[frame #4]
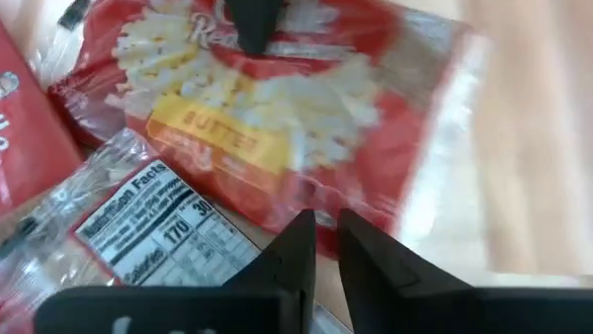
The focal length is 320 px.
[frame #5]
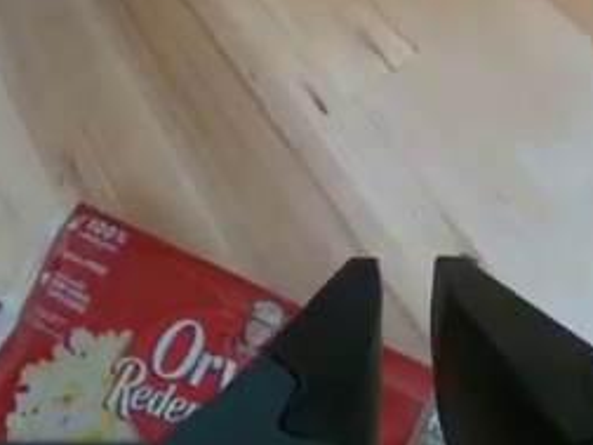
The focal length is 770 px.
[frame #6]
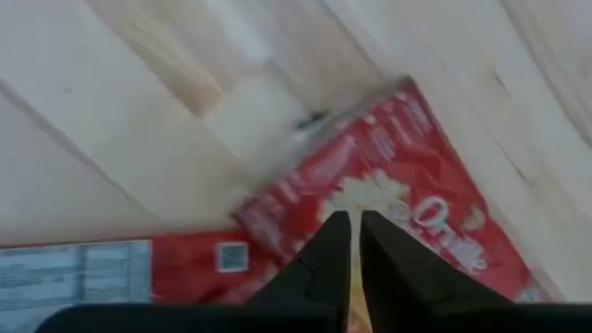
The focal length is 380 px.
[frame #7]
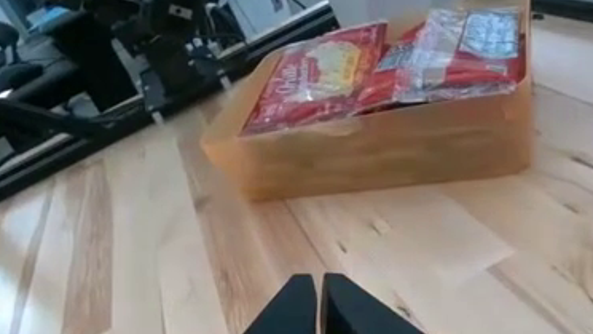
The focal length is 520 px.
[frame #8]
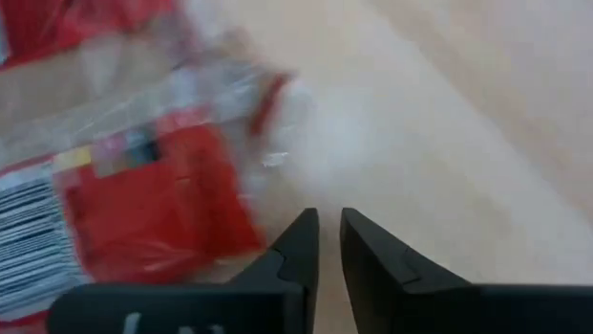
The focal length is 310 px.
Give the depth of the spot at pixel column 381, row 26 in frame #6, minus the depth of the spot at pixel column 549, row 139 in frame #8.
7.1 cm.
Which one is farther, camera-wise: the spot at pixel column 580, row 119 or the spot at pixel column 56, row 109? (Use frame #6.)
The spot at pixel column 580, row 119.
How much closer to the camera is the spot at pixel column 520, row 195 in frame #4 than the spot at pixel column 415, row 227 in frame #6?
3.7 cm.
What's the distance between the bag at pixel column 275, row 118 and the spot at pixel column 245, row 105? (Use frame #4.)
1.3 cm.
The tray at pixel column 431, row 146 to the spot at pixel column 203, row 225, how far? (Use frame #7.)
20.9 cm.
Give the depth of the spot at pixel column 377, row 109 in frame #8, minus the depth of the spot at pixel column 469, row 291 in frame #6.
6.0 cm.
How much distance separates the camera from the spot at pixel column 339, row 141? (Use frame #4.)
11.9 cm.
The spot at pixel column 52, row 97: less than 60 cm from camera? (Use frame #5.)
Yes.
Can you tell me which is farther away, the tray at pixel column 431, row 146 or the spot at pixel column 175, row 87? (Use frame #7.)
The spot at pixel column 175, row 87.
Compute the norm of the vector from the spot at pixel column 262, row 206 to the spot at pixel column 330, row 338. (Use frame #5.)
17.4 cm.
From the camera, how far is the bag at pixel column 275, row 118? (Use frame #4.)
12.0 cm.
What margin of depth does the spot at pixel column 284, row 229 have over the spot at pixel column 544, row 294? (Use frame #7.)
13.5 cm.
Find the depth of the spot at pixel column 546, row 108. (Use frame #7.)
42.9 cm.
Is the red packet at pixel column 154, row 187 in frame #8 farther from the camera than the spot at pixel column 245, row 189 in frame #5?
No.
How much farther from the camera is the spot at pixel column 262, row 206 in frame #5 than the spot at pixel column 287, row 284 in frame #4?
19.2 cm.
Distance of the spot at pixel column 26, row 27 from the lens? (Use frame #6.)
15.0 cm.
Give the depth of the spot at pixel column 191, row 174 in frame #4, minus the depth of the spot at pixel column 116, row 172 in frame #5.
-16.0 cm.
